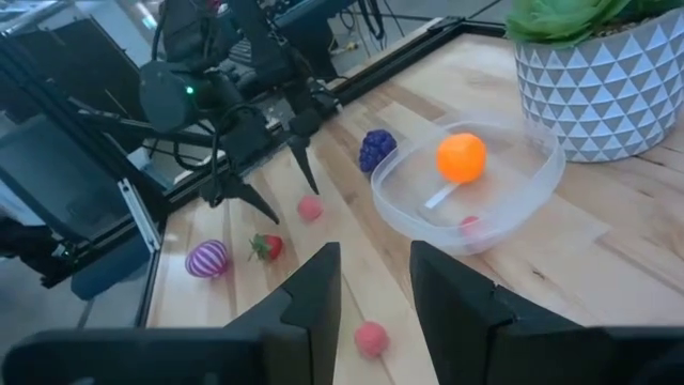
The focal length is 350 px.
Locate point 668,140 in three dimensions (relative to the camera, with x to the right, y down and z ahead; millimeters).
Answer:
(306, -51, 323)

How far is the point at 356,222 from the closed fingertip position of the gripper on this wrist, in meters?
0.327

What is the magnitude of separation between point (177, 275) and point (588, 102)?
55.8cm

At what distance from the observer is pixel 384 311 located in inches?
12.79

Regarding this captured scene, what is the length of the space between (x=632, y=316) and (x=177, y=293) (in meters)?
0.508

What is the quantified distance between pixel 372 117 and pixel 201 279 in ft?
1.276

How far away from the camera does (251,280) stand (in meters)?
0.442

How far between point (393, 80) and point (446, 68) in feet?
0.364

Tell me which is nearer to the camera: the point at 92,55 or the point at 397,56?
the point at 397,56

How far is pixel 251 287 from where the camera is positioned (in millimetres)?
432

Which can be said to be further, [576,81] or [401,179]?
[401,179]

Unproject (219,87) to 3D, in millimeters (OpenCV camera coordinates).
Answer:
(-153, -134, 431)

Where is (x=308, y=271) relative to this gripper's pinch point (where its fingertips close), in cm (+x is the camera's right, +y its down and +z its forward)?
(-1.9, 0.0, -2.6)

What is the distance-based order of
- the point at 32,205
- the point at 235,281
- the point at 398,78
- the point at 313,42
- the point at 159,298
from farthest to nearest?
1. the point at 32,205
2. the point at 313,42
3. the point at 398,78
4. the point at 159,298
5. the point at 235,281

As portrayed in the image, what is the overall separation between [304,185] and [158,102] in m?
0.244

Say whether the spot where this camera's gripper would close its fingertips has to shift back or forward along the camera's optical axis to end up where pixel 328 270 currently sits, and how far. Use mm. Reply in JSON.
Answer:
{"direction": "back", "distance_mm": 26}

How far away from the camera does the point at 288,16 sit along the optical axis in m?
1.007

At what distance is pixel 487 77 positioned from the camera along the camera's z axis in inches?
21.69

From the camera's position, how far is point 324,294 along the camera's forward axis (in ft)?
0.231

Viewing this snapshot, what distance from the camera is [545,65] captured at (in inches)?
11.84

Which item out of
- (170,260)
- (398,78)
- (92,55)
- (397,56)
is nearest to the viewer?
(170,260)

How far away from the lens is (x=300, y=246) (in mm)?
449

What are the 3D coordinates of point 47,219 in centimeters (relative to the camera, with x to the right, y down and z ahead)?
(-141.5, 12.1, 164.6)

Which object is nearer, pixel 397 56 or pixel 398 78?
pixel 398 78

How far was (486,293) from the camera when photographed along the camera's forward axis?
0.228 ft

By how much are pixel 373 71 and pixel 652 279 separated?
62.0 centimetres

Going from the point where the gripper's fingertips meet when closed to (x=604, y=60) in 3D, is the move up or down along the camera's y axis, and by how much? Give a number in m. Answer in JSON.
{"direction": "up", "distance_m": 0.124}
